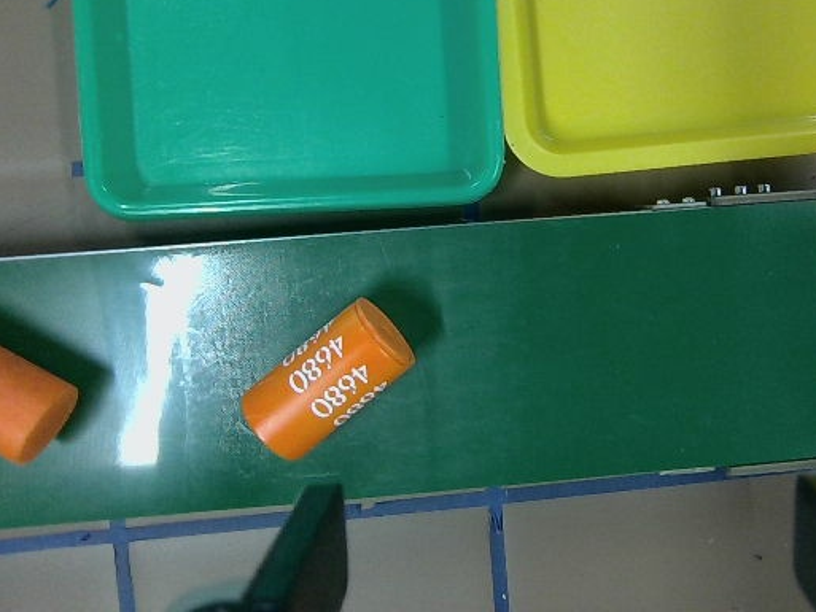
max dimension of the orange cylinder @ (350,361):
9 centimetres.
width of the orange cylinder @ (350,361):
5 centimetres.
